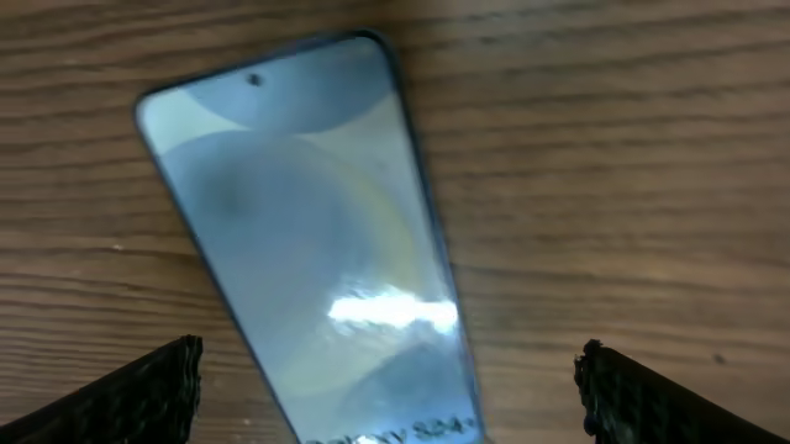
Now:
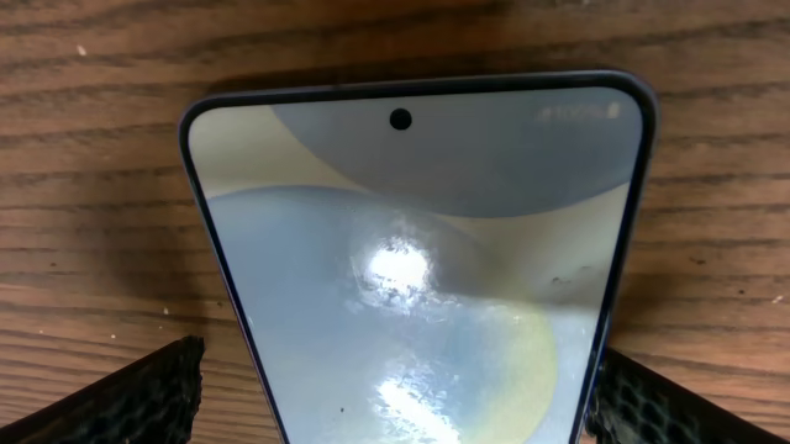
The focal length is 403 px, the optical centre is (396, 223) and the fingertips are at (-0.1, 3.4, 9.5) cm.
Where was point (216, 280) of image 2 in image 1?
[168, 220]
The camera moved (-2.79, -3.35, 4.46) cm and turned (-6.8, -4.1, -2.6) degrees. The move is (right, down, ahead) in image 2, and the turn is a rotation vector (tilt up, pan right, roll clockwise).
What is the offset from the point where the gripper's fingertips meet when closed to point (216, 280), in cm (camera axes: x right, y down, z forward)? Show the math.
Same point in image 1: (168, 220)
Lens distortion: small
Without the rotation = (168, 220) rotated by (6.8, 4.1, 2.6) degrees = (204, 163)
Parallax in y = 163 − 280 = -117 px
Pixels from centre = 163 − 223 = -60 px
Depth = (focal length × move down − pixels from centre × move ahead) ÷ parallax = (403 × (-3.35) − (-60) × 4.46) ÷ (-117) = (-1350.05 − (-267.6)) ÷ (-117) = -1082.45 ÷ (-117) = 9.3 cm
Right of the camera = (x − centre x) × depth ÷ focal length = (216 − 396) × 9.3 ÷ 403 = -4.2 cm
Down from the camera = (y − centre y) × depth ÷ focal length = (280 − 223) × 9.3 ÷ 403 = 1.3 cm
Offset = (right, down, depth) − fingertips = (-4.2, 1.3, 9.3) − (-0.1, 3.4, 9.5) = (-4.1, -2.1, -0.2) cm
Between the fingers? no
